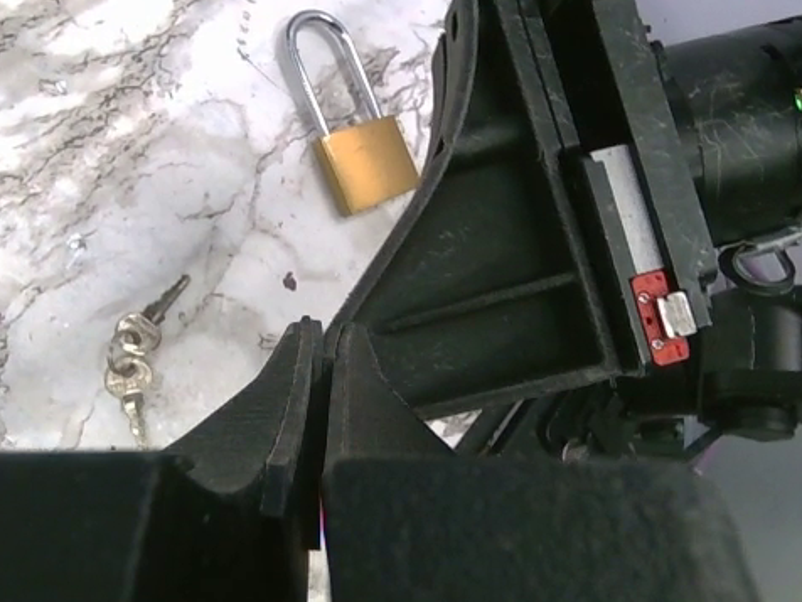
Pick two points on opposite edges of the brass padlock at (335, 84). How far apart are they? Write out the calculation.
Physical size ≈ 11.5 cm
Edge pixels: (305, 10), (382, 201)
Size in pixels = √((382 - 305)² + (201 - 10)²) = 206 px
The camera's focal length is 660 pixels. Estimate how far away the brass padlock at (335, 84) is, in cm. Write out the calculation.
Depth = focal length × physical size / size in pixels = 660 × 11.5 / 206 = 36.8 cm
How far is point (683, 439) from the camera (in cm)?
48.8
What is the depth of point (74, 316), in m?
0.277
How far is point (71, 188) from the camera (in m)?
0.284
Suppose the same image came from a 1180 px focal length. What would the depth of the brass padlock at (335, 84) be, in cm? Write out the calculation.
Depth = focal length × physical size / size in pixels = 1180 × 11.5 / 206 = 65.9 cm
